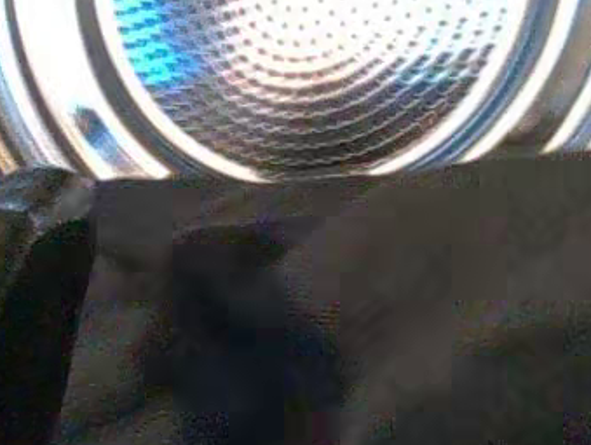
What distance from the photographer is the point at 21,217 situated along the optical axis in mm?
62

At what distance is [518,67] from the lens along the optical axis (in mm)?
481

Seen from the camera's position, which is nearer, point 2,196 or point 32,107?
point 2,196

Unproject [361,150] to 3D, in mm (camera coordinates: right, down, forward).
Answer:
(47, -52, 520)

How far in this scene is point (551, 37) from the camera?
1.540ft

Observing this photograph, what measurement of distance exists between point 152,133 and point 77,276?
0.472 metres

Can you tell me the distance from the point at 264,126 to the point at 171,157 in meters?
0.076

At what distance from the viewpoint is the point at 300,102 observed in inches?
20.61

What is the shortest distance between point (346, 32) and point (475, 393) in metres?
0.450

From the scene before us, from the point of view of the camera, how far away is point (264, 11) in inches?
20.24

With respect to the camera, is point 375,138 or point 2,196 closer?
point 2,196

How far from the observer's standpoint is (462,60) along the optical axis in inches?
19.38

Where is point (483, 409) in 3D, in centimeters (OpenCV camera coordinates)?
(2.1, 2.1, 8.2)

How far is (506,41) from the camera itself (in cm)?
48.1

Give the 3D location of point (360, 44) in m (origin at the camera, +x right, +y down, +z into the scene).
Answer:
(0.045, -0.126, 0.506)

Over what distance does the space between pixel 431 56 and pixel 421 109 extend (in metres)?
0.036

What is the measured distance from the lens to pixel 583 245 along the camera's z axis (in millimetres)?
89

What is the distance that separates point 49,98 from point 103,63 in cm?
4.9

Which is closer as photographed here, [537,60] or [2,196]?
[2,196]

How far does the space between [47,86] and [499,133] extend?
329 millimetres

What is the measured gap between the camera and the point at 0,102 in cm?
51.3
